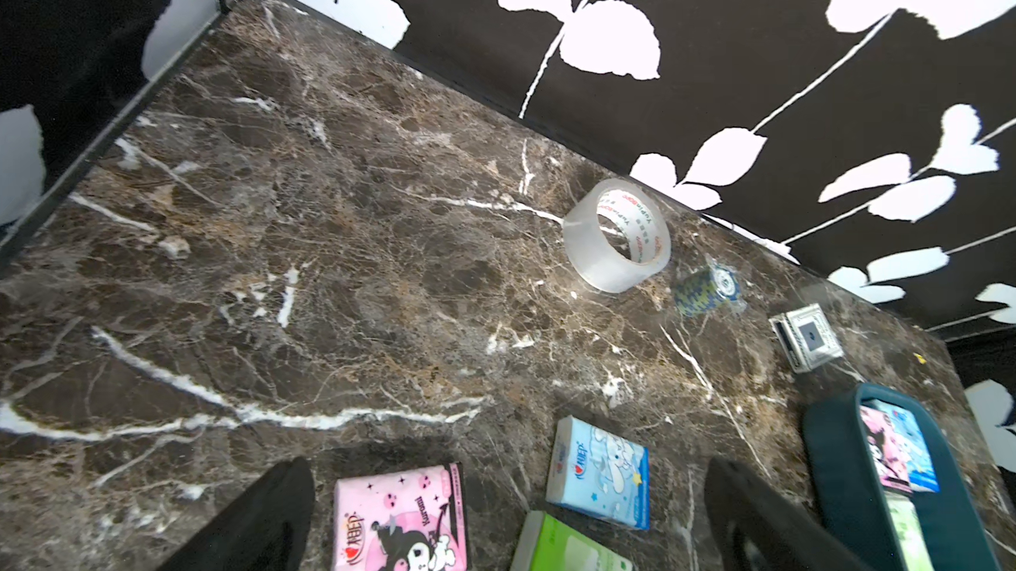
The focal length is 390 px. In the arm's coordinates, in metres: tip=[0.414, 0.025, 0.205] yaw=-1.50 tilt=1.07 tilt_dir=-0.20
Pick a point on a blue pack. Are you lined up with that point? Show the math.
Blue pack: pixel (600, 471)
Where the gripper would land if lowered straight down: (391, 495)
Offset right in the picture ≈ 0.143 m
Offset up in the picture ≈ 0.015 m
Picture right, in the arm's axes = (cos(yaw), sin(yaw)) = (cos(-1.50), sin(-1.50)) = (0.071, -0.997)
Picture up, in the arm's axes = (-sin(yaw), cos(yaw)) = (0.997, 0.071)
Move = offset right × picture right + offset up × picture up = 0.143 × (0.071, -0.997) + 0.015 × (0.997, 0.071) = (0.025, -0.142) m
Target = tip + move = (0.414, 0.025) + (0.025, -0.142) = (0.439, -0.117) m
Length of the move = √(0.025² + (-0.142)²) = 0.144 m
Lined up (within 0.02 m)? 0.144 ≥ 0.02, so no
